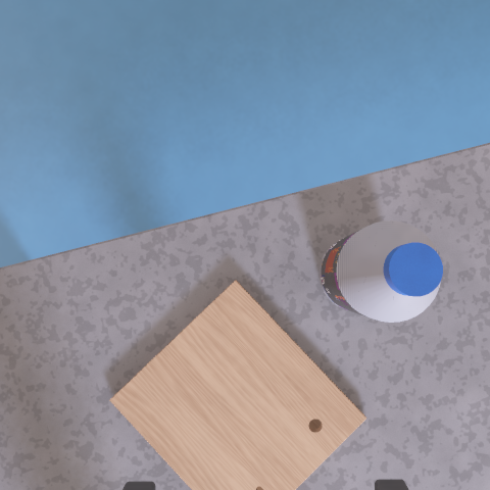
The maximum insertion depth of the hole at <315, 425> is 10 mm.
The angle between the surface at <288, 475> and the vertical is 90 deg.
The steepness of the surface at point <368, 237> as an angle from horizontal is 60 deg.
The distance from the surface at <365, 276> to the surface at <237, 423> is 202 mm.
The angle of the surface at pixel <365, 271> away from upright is 30 deg.
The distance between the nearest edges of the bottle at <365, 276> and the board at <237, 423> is 49 mm.
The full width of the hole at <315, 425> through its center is 12 mm.
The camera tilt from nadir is 5 deg.
